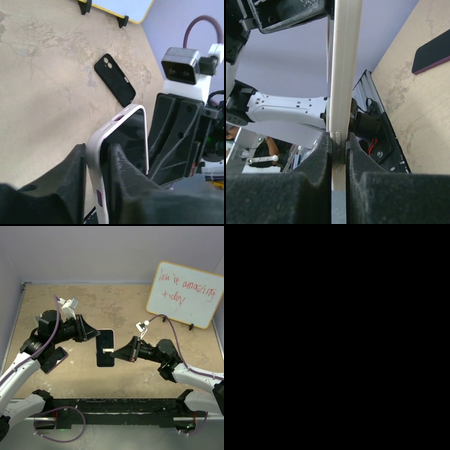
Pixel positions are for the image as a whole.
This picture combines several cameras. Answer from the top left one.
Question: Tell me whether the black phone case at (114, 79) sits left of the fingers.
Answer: no

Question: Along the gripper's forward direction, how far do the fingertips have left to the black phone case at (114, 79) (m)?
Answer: 0.364 m

